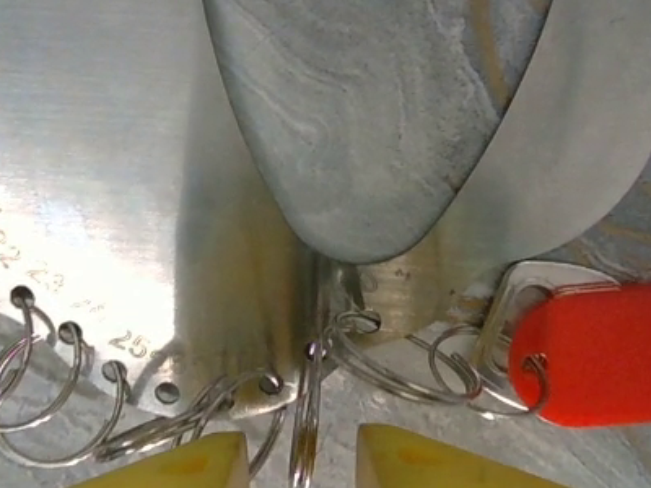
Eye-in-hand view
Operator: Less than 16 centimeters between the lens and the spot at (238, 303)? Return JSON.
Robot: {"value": true}
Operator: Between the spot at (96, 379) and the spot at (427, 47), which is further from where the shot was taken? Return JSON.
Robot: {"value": "spot at (96, 379)"}
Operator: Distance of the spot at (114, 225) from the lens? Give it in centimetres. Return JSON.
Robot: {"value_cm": 10.2}
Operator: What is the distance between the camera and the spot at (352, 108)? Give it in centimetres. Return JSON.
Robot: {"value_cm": 9.4}
